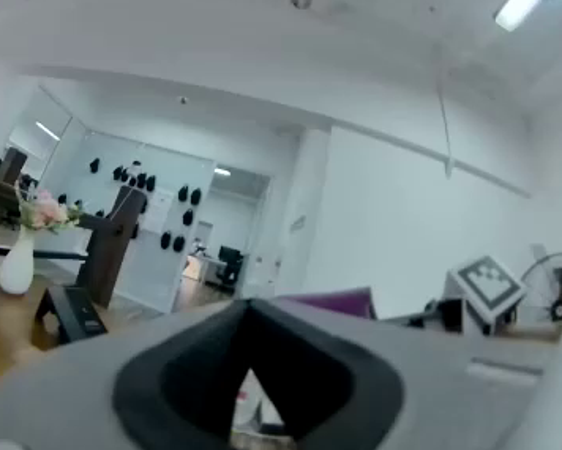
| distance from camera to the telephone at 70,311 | 20.8 in |
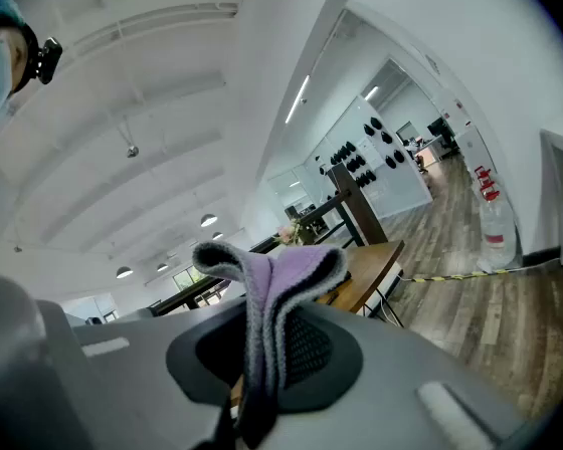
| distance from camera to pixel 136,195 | 128.5 in |
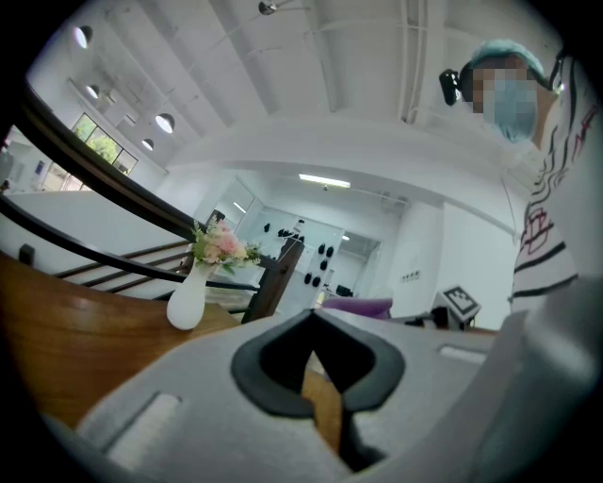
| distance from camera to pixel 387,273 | 123.8 in |
